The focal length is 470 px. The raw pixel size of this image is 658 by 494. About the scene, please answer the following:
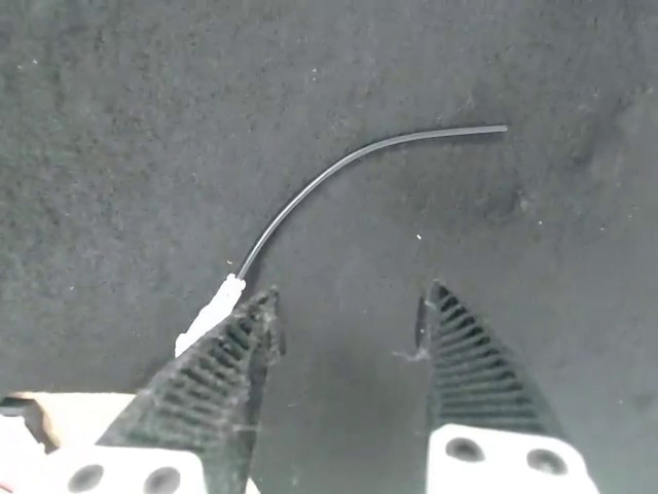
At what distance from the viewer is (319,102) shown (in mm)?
174

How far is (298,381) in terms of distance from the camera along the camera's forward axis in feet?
0.680

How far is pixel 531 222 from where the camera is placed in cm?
20.2

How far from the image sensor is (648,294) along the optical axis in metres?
0.224

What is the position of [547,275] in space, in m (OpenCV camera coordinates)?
(0.101, 0.016, 0.212)

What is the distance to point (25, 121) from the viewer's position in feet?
0.527

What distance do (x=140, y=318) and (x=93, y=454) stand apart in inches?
4.65

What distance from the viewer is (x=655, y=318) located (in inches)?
9.02

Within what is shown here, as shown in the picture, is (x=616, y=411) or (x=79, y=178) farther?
(x=616, y=411)

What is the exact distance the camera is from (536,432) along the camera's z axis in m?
0.081

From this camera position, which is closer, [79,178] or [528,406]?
[528,406]

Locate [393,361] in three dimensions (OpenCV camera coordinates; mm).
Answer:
(32, 55, 212)

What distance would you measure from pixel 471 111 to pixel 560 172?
4.9 centimetres

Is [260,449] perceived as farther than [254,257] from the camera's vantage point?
Yes

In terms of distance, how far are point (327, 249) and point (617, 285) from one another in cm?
14.0

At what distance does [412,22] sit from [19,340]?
0.630 feet

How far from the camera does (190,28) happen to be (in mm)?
160
